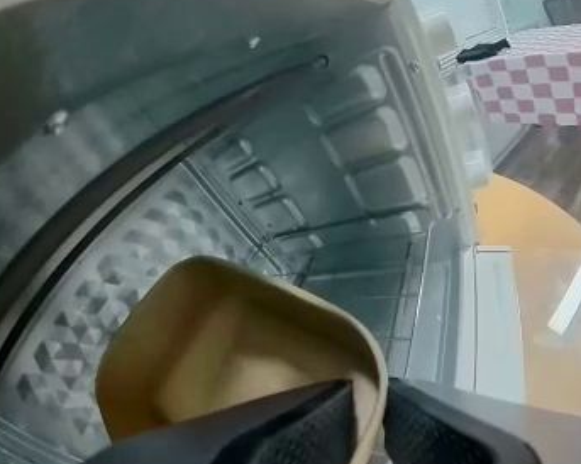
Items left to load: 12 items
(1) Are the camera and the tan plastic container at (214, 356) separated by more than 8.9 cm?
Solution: Yes.
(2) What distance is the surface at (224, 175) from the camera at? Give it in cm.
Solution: 28.5 cm.
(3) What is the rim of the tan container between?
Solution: The dark gripper fingers
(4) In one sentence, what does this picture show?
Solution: It shows a wrist-camera view of a gripper holding a tan container inside a toaster-style oven.
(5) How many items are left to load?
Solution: 12 items
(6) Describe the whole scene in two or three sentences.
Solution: A gripper with dark, textured fingers holds a tan, open container by its rim inside a small metal oven. The oven has a wire rack, dark heating rods and a dimpled metal wall. Outside it, at the right, are a round tan surface and a pink and white checkered cloth.
